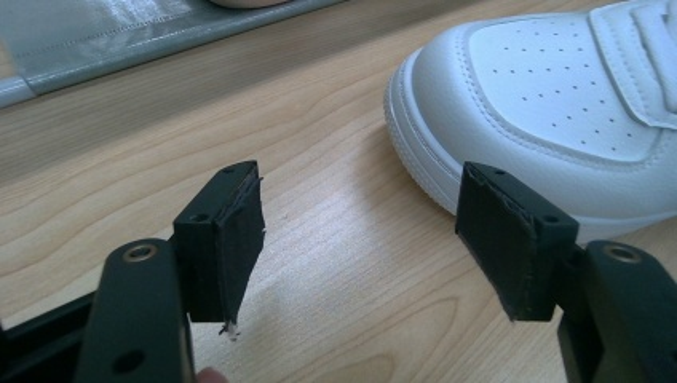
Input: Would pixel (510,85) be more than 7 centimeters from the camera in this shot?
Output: Yes.
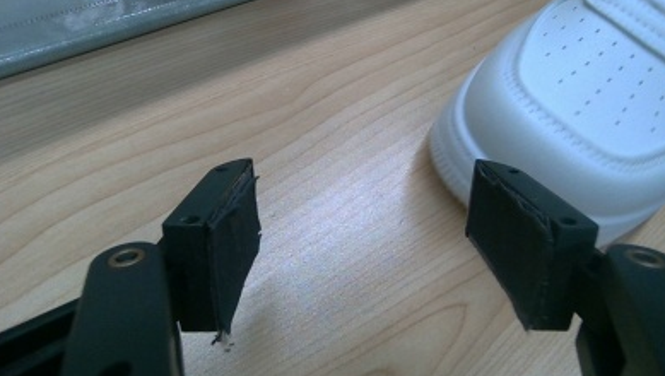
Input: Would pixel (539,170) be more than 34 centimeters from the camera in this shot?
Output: No.
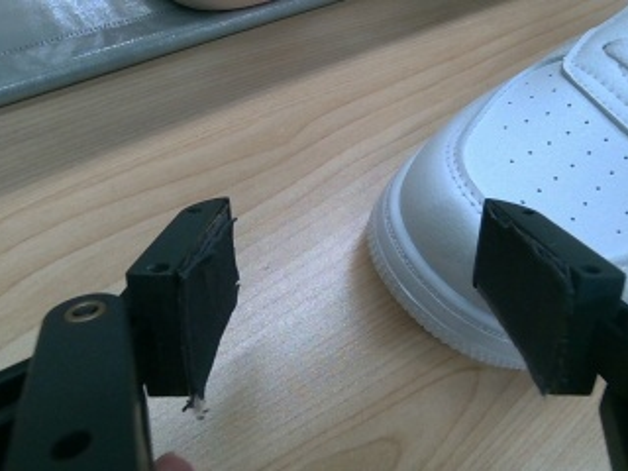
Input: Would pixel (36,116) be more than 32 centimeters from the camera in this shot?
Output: No.
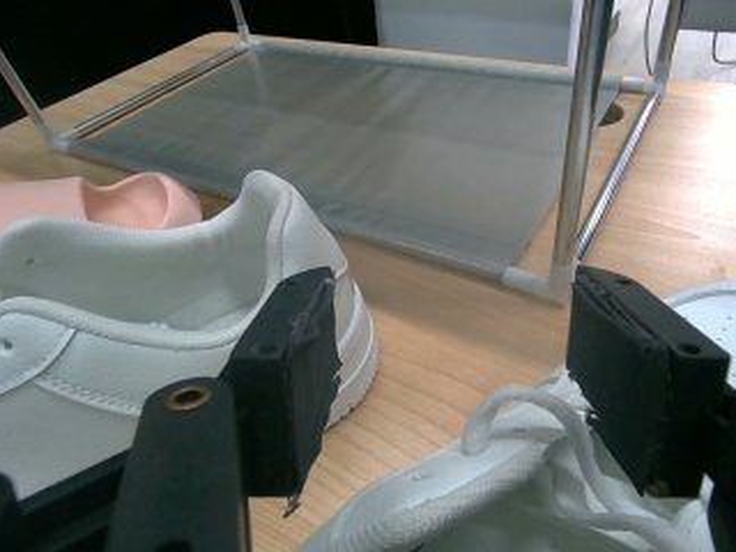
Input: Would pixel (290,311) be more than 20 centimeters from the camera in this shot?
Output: No.
